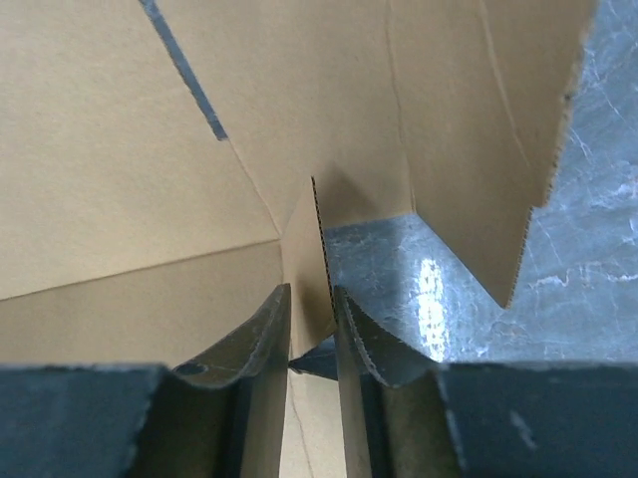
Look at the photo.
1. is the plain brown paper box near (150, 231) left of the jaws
yep
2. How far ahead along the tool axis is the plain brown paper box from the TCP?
~1.5 inches
